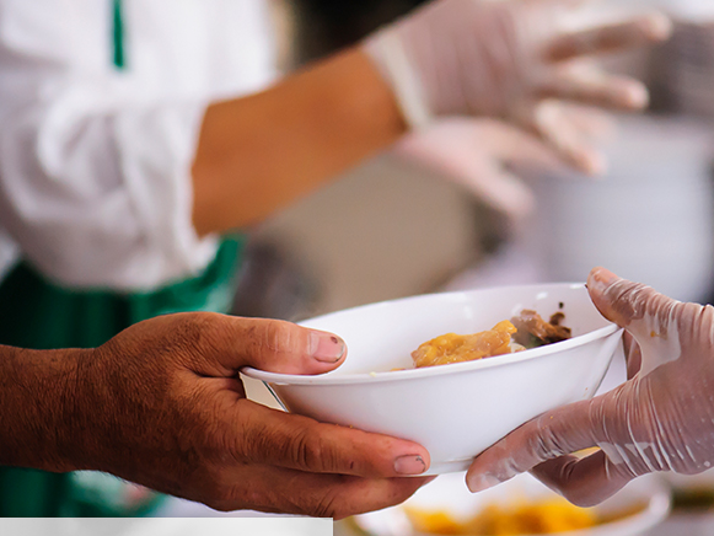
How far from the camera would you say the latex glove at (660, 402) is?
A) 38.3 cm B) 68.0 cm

B

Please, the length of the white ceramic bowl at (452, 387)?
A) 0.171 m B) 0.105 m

A

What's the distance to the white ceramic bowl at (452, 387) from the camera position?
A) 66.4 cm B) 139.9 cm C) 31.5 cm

A

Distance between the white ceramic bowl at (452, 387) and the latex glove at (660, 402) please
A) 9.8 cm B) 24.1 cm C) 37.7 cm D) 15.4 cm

A

